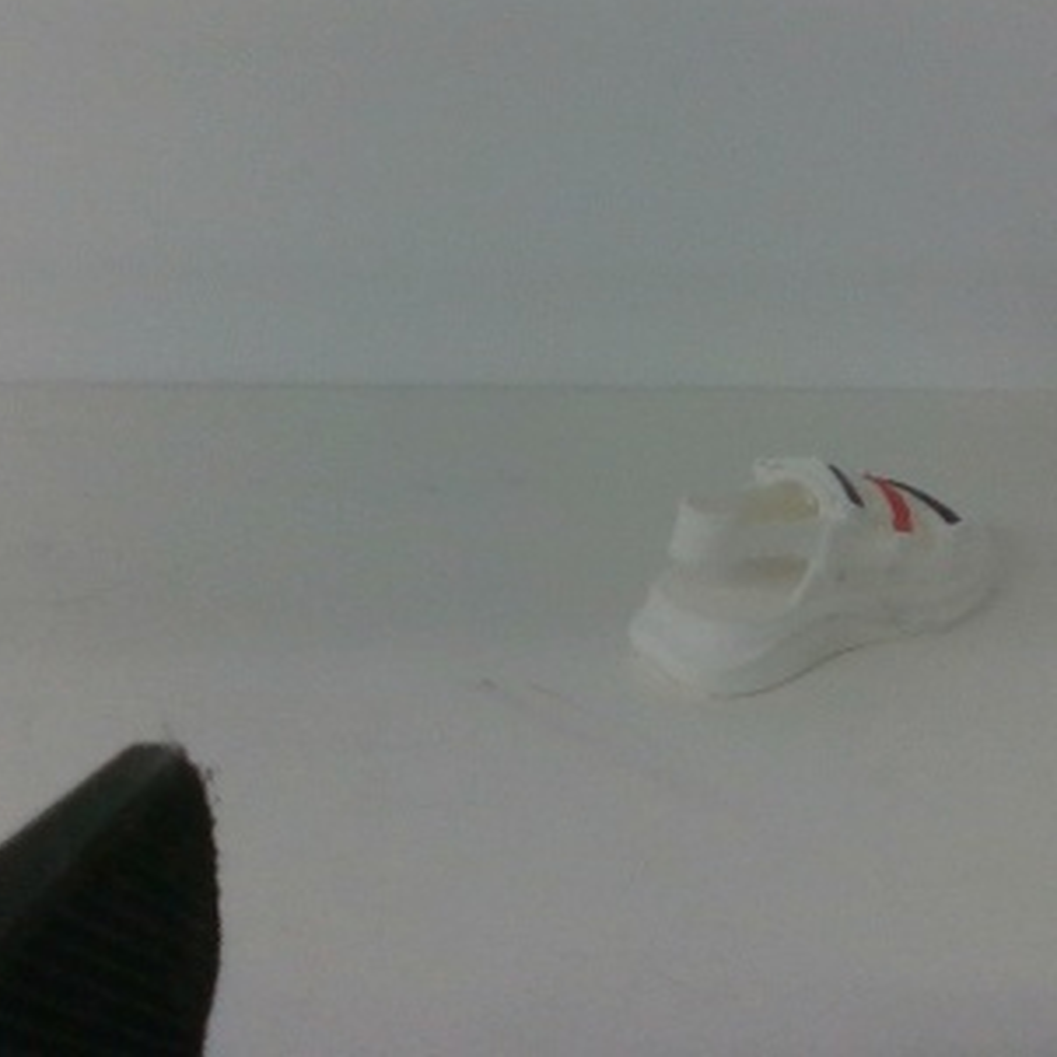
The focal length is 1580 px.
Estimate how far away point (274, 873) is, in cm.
38.8
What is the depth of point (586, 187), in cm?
63.4
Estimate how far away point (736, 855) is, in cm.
39.3
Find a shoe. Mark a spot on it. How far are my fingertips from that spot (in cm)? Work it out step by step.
Where the fingertips would meet: at (690, 861), depth ≈ 11.9 cm
Shoe: at (831, 565), depth ≈ 45.7 cm
Forward = object depth - fingertip depth = 45.7 - 11.9 = 33.8 cm
Right of the fingertips ≈ 6.2 cm
Down from the fingertips ≈ 0.6 cm
Straight-line distance = sqrt(forward^2 + right^2 + down^2) = sqrt(33.8^2 + 6.2^2 + 0.6^2) = 34.4 cm
